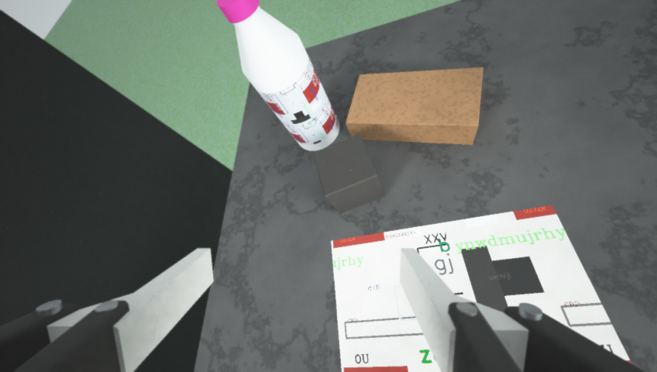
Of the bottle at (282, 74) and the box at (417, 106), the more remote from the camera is the box.
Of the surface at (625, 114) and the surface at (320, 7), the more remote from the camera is the surface at (320, 7).
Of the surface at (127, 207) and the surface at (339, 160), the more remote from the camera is the surface at (127, 207).
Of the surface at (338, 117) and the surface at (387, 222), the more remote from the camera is the surface at (338, 117).
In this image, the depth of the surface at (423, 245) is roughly 251 mm.
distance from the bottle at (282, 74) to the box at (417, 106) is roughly 146 mm
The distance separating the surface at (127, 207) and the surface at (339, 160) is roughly 525 mm.
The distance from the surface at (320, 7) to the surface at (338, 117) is 1691 mm.
